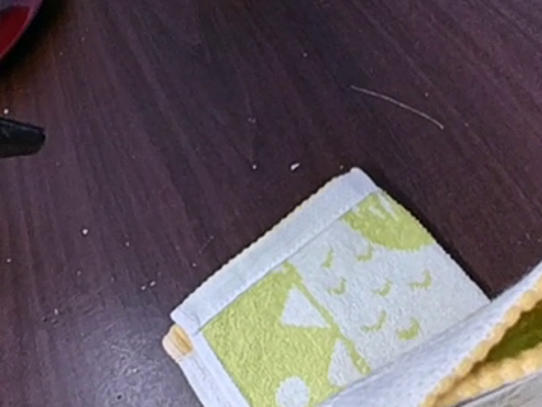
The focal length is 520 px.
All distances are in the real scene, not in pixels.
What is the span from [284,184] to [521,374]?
7.39 inches

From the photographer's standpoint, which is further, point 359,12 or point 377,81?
point 359,12

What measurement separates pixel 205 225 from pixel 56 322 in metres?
0.10

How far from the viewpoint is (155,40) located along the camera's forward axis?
330 millimetres

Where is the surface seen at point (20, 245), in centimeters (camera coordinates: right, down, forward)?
(-15.7, 2.6, 29.7)

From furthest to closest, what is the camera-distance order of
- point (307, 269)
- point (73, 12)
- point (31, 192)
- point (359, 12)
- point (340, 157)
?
point (73, 12)
point (31, 192)
point (359, 12)
point (340, 157)
point (307, 269)

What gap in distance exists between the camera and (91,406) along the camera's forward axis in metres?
0.24

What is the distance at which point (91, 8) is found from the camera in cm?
37.0

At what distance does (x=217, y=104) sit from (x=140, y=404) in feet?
0.55

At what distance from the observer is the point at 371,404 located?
0.08 metres

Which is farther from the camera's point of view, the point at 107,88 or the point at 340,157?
the point at 107,88

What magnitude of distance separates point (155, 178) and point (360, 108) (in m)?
0.12

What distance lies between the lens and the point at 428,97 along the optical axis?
9.99 inches

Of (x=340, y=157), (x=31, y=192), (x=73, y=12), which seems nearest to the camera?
(x=340, y=157)

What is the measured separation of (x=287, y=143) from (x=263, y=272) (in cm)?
7.3

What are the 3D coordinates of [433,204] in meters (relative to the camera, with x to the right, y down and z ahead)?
(0.075, 0.000, 0.232)

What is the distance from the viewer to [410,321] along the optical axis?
210mm

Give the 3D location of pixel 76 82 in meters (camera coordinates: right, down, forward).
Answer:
(-0.137, -0.083, 0.338)

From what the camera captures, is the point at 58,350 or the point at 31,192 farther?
the point at 31,192

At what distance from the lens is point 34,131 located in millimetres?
120

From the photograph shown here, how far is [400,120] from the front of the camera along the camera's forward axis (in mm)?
254

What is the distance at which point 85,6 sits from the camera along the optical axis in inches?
14.69

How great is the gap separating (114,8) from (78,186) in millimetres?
148
